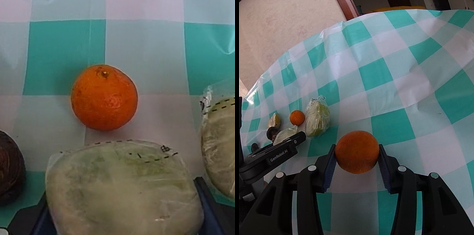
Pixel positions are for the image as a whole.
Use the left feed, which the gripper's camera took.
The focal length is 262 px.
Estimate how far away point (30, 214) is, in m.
0.088
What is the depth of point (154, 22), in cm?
18.1
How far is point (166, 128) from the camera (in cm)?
16.0
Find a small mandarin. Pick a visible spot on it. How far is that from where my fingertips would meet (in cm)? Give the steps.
Where the fingertips would meet: at (128, 187), depth ≈ 13.1 cm
Small mandarin: at (104, 104), depth ≈ 13.9 cm
Ahead = object depth − fingertip depth = 13.9 − 13.1 = 0.8 cm
Right of the fingertips ≈ -1.3 cm
Down from the fingertips ≈ -4.3 cm
Straight-line distance = √(ahead² + right² + down²) = √(0.8² + (-1.3)² + (-4.3)²) = 4.6 cm
